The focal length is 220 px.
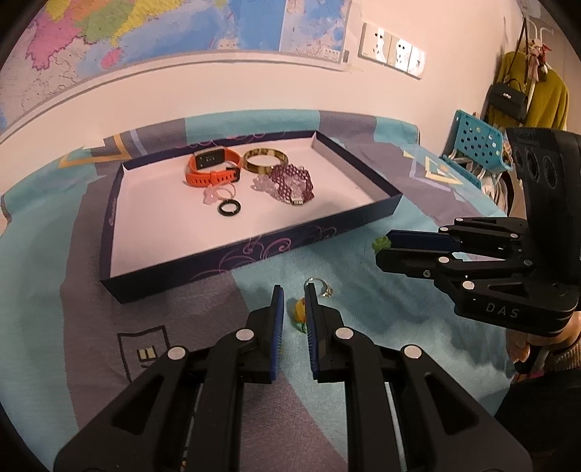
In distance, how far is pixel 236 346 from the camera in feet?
0.23

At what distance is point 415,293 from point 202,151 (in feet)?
0.93

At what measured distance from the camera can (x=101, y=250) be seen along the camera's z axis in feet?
0.41

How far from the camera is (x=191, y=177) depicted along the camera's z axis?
8.90 inches

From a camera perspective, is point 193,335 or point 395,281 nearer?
point 193,335

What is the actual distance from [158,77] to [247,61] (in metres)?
0.15

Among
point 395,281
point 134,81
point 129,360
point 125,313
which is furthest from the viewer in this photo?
point 134,81

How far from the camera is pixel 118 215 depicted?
7.10 inches

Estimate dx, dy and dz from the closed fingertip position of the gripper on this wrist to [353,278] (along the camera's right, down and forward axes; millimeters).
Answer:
(52, 2, 50)

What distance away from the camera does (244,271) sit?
171 millimetres

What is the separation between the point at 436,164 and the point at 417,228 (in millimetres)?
299

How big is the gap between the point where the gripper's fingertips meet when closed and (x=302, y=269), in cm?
5.1

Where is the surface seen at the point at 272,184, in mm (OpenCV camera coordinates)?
(-22, -56, 247)

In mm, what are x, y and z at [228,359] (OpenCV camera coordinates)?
(-21, 42, 64)

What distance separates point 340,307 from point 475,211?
0.34 m

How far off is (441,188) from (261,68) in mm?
381

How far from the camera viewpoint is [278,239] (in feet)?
0.56

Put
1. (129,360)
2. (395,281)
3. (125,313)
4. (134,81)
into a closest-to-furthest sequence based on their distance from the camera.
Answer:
(129,360) → (125,313) → (395,281) → (134,81)

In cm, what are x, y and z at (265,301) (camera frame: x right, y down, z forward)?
(-2.0, 4.9, 15.6)

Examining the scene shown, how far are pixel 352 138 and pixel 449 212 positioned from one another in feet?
0.92

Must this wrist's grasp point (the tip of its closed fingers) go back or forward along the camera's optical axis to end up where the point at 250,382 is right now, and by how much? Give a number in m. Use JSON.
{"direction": "back", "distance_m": 0.064}

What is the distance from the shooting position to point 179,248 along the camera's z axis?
174mm

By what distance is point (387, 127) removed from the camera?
1.615 ft

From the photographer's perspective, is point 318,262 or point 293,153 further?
point 293,153

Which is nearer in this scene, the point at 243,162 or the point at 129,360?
the point at 129,360

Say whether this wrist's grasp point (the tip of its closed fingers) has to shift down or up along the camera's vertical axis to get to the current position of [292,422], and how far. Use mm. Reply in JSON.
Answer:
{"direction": "down", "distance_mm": 77}

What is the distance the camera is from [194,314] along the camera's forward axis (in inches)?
5.49
